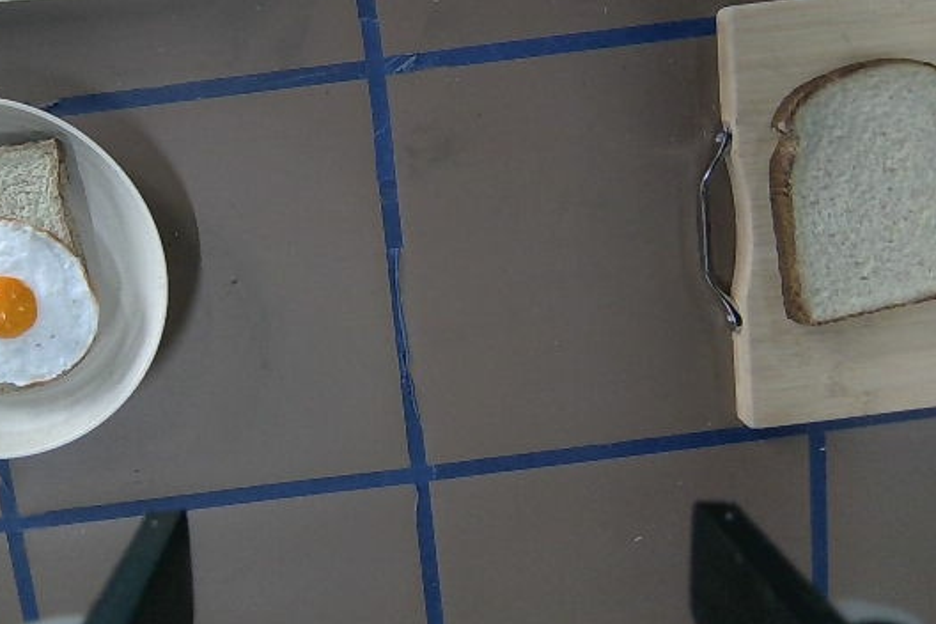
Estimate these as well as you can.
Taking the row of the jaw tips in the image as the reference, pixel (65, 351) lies above it.
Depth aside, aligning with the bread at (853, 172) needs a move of 24.3 cm to the right and 5.5 cm up.
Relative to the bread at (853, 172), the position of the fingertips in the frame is lower.
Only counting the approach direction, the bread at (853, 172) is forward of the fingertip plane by 28.8 cm.
